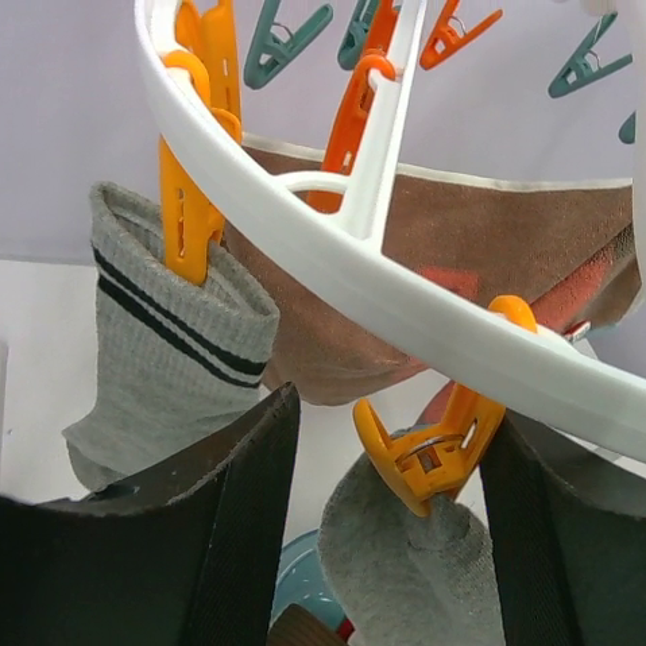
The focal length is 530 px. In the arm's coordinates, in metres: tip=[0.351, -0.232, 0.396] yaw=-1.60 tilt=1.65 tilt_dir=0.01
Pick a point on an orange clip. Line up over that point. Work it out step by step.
Orange clip: pixel (429, 453)
Spot straight below the gripper: below the image
Gap right in the image ~ 0.009 m
Gap up in the image ~ -0.024 m (as if seen from straight overhead; perspective puts the point's pixel above the landing spot)
Image right, in the arm's axes = (cos(yaw), sin(yaw)) = (cos(-1.60), sin(-1.60)) = (-0.029, -1.000)
Image up, in the arm's axes = (-sin(yaw), cos(yaw)) = (1.000, -0.029)
Move = gap right * image right + gap up * image up = 0.009 * (-0.029, -1.000) + (-0.024) * (1.000, -0.029) = (-0.024, -0.008) m
Target = tip + move = (0.351, -0.232) + (-0.024, -0.008) = (0.327, -0.240) m
Distance to move = sqrt((-0.024)**2 + (-0.008)**2) = 0.025 m
Lined up already (within 0.02 m)? 0.025 >= 0.02, so no
